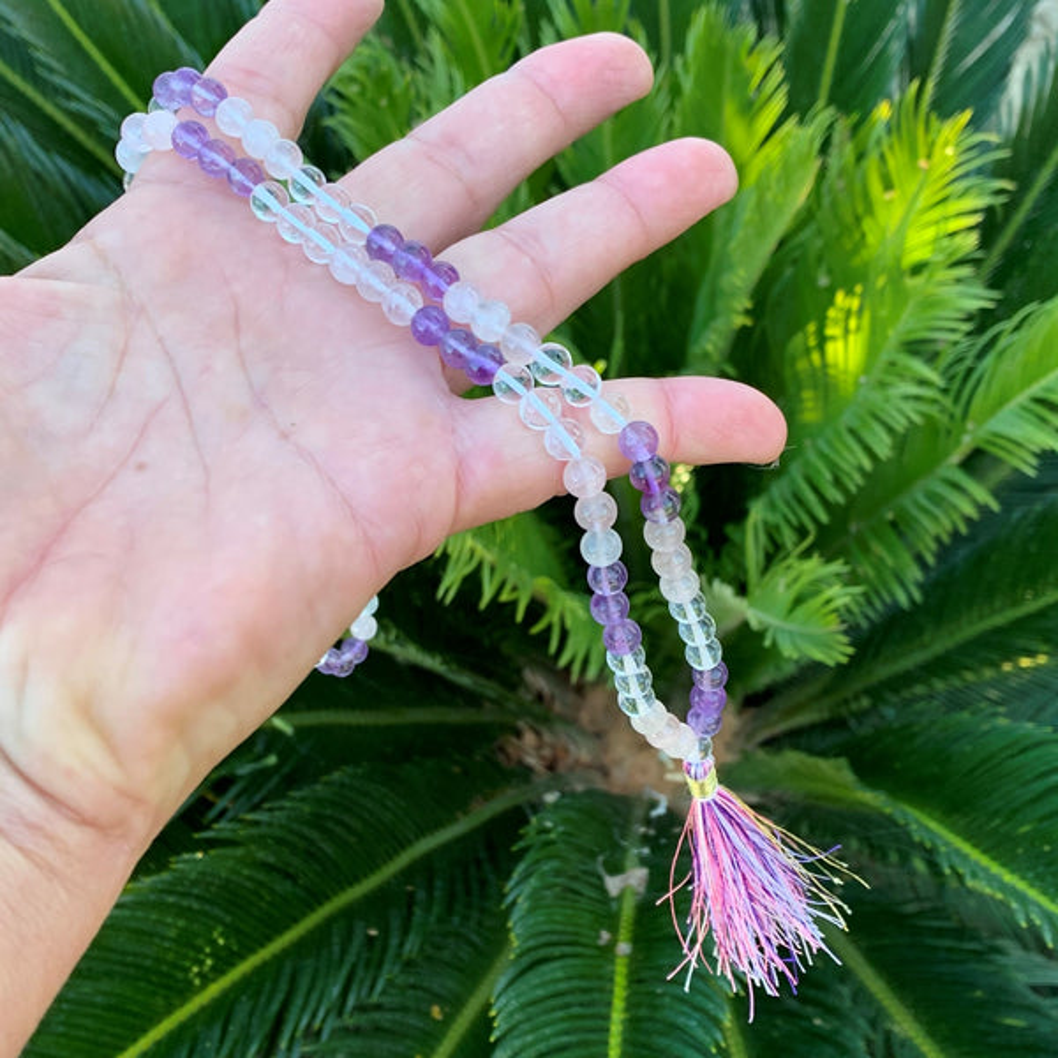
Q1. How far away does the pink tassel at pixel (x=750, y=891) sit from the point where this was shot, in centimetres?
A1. About 32.7 centimetres

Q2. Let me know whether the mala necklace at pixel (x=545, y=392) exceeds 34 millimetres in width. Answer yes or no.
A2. Yes

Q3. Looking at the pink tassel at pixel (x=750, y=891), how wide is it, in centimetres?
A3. About 3.4 centimetres

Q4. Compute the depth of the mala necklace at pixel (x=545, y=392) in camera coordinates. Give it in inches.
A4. About 13.0 inches

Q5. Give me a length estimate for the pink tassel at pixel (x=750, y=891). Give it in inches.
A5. About 1.9 inches

